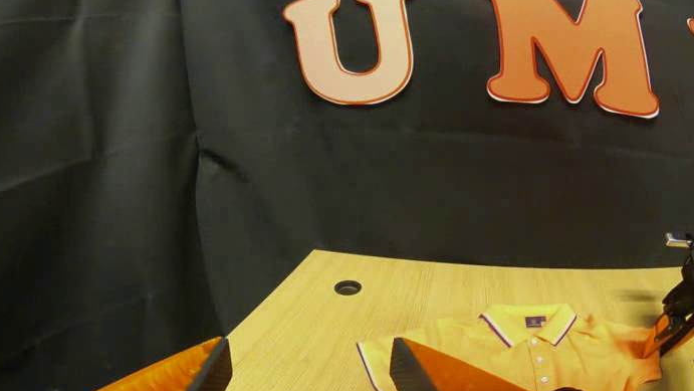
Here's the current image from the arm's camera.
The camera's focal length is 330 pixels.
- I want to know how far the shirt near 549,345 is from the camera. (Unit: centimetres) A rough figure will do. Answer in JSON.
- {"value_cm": 39}
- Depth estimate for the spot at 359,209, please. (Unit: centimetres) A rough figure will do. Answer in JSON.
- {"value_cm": 77}
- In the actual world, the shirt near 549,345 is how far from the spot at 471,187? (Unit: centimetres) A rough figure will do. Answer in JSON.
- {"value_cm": 39}
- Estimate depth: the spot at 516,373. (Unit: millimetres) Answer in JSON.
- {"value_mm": 347}
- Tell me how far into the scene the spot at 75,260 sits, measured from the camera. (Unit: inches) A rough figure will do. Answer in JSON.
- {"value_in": 20}
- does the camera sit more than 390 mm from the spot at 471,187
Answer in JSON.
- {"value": true}
